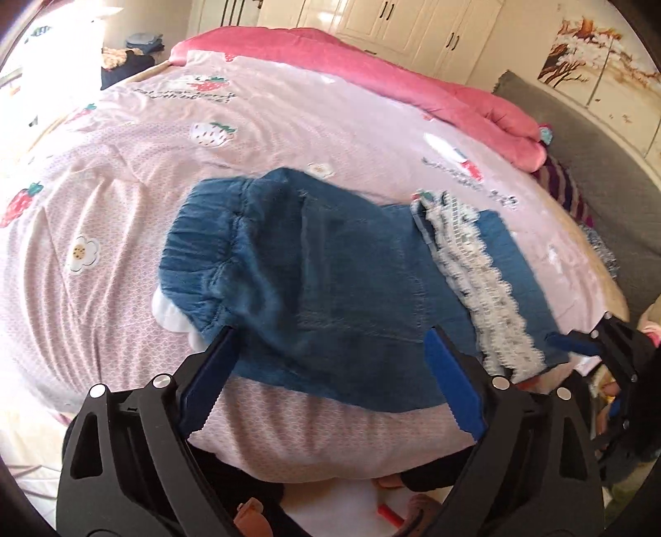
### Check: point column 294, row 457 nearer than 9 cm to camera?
No

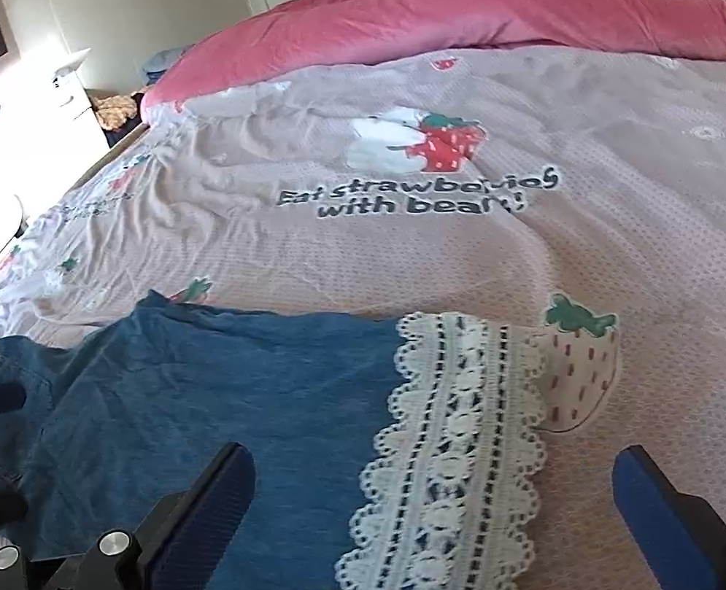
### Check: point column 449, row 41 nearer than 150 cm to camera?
Yes

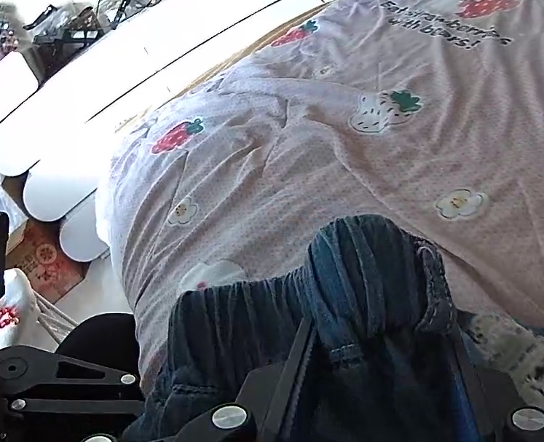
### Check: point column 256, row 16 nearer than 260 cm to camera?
Yes

